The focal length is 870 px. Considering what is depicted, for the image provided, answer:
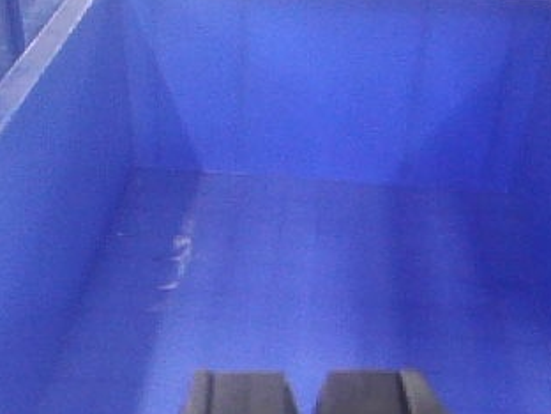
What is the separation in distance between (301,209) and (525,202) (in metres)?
0.169

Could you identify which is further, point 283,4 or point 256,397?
point 283,4

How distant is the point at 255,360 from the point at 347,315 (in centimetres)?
7.4

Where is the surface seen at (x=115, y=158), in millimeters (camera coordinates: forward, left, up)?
(651, 118, 36)

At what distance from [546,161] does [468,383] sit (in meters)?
0.177

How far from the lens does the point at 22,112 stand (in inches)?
18.13

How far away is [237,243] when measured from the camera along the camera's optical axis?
636 mm

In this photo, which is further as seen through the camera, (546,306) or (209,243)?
(209,243)

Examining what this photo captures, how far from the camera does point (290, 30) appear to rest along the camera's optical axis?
649mm

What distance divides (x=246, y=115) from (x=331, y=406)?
0.590m

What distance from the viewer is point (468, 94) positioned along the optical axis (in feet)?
2.179

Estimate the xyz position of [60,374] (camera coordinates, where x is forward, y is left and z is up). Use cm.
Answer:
(52.4, 12.6, -9.8)

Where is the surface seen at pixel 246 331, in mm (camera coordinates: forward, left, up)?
(559, 18, -79)

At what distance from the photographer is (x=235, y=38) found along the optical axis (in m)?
0.655

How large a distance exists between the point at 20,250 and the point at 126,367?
0.351 ft

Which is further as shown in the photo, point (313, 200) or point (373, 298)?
point (313, 200)

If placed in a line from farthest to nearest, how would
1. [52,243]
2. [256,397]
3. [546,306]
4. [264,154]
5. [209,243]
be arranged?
[264,154], [209,243], [546,306], [52,243], [256,397]

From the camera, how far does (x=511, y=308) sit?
58.3 cm

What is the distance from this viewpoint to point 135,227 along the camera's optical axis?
648 mm

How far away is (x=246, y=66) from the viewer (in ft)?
2.182

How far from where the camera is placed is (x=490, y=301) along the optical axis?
1.936 feet

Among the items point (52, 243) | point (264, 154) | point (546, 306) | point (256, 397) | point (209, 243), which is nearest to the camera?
point (256, 397)

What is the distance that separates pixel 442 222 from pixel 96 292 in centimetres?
26.3
